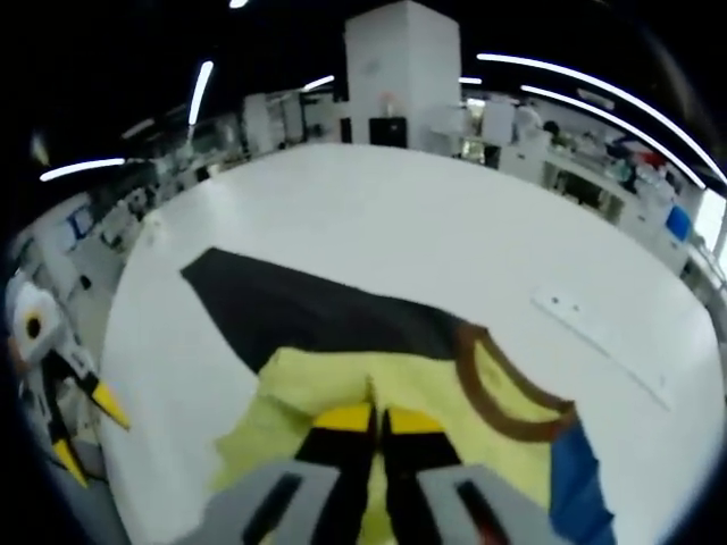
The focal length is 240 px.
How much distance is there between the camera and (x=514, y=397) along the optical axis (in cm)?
16.7

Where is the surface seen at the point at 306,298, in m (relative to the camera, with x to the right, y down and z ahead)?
(-0.080, 0.005, 0.274)

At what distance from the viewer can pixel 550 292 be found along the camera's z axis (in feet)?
0.864

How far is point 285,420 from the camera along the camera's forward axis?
0.164 meters

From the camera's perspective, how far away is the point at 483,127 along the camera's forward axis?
5.283 feet

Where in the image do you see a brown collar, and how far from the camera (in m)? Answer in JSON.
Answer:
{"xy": [500, 399], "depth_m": 0.168}

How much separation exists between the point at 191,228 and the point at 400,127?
221.0 cm

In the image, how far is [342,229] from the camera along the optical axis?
398 millimetres

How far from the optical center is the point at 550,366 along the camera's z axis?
0.188 metres

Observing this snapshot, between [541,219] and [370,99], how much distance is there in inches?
102.52

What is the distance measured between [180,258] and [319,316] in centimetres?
40.1

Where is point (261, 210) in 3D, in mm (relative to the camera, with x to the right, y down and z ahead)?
(-274, -203, 511)

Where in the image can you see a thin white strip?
[598, 341]

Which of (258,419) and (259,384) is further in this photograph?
(259,384)

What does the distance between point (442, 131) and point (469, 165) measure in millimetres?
1710

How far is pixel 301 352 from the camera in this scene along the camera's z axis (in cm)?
20.9

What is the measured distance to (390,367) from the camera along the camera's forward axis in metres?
0.201

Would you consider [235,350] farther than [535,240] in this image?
No

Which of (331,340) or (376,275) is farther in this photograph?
(376,275)
